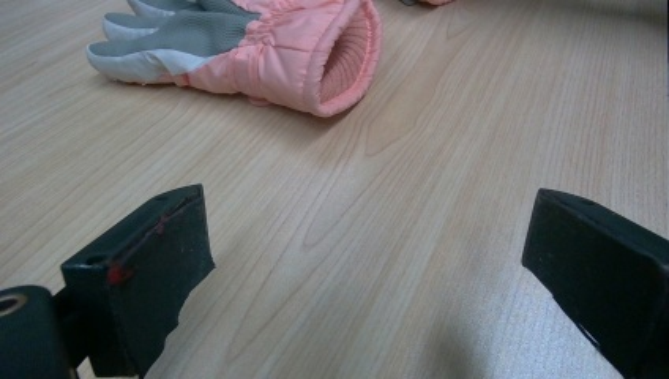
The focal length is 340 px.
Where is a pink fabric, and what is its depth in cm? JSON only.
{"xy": [300, 65], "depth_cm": 17.0}
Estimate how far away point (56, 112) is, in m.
0.223
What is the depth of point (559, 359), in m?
0.111
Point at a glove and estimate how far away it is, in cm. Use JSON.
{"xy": [286, 51], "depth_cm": 17.4}
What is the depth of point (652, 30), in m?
0.228
